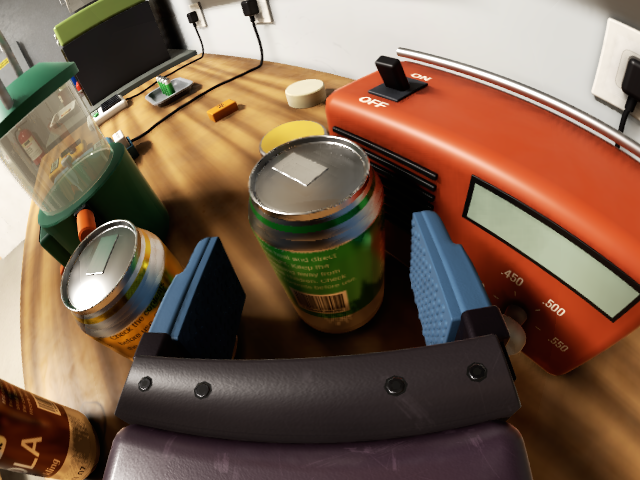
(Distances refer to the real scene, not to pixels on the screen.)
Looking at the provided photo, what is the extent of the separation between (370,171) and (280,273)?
0.07m

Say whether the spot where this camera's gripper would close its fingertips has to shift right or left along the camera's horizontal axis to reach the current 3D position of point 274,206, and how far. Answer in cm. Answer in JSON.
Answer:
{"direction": "left", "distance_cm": 1.8}

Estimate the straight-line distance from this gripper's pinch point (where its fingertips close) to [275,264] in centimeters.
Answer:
2.6

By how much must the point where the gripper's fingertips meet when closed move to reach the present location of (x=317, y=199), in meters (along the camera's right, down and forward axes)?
(-0.001, -0.024, -0.008)

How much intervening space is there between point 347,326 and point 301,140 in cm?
11.5

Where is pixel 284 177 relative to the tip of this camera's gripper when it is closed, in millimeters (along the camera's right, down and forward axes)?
(-16, -36, 4)

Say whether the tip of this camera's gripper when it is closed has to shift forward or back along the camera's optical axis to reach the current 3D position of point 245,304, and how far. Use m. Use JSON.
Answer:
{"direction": "forward", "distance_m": 0.105}

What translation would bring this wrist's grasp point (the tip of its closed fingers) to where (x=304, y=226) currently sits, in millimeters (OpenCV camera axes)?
(-6, -13, -12)

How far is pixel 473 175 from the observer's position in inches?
4.79

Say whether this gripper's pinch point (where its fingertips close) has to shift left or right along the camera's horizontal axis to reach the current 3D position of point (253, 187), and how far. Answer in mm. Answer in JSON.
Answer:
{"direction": "left", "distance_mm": 30}

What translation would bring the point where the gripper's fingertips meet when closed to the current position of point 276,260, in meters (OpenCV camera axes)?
(-0.020, 0.001, 0.009)

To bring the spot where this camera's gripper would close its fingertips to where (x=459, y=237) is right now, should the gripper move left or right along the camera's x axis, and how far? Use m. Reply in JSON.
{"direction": "right", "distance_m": 0.076}

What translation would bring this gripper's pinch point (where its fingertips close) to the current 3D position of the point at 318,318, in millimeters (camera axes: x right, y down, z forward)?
(-1, 39, 49)

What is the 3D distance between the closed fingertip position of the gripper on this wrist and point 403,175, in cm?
6.7

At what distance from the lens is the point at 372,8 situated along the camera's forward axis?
337 millimetres

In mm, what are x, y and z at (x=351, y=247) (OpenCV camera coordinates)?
(13, 3, 128)

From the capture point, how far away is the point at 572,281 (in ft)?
0.34

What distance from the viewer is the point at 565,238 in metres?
0.10

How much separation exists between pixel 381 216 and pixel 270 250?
52mm

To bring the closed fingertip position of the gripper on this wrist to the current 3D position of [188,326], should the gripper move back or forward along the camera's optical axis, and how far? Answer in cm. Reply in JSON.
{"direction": "back", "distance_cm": 4.0}
